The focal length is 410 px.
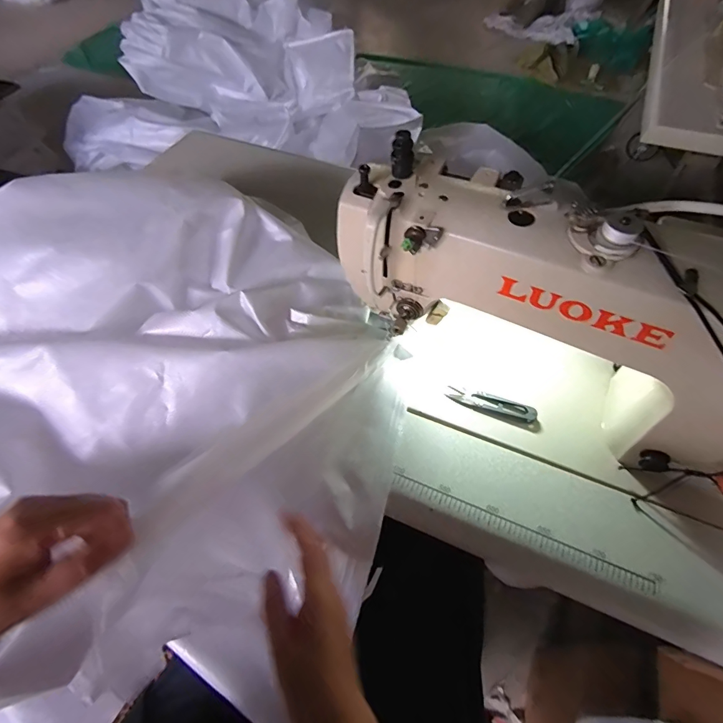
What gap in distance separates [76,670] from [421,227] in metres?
0.39

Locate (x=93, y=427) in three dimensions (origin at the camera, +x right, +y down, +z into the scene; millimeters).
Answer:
(-270, 66, 436)

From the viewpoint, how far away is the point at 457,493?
0.42 metres

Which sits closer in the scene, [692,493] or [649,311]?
[649,311]

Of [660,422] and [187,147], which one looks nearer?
[660,422]

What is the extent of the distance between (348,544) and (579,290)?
32.1cm

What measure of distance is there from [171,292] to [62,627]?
0.34 m

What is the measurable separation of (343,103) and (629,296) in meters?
1.52

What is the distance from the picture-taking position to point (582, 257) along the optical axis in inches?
11.51

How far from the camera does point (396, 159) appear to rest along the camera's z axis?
340 millimetres

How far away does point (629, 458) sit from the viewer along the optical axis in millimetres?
403

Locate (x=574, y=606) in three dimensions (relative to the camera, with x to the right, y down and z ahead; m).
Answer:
(0.506, 0.578, 0.947)

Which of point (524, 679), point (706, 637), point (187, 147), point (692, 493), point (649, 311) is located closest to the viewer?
point (649, 311)

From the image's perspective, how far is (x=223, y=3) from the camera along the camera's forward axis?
1.49 metres

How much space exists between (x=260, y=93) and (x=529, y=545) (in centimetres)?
175.5

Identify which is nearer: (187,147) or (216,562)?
(216,562)

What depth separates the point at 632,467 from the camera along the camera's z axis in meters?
0.40

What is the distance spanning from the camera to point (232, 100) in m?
1.54

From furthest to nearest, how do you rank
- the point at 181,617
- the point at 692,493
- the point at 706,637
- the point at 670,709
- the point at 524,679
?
the point at 524,679
the point at 670,709
the point at 692,493
the point at 706,637
the point at 181,617

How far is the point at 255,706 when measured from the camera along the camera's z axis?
430 mm

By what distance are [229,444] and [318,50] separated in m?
1.68

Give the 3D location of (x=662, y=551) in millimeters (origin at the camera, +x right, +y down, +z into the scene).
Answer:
(291, 183, 382)

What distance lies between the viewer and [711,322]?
0.868ft
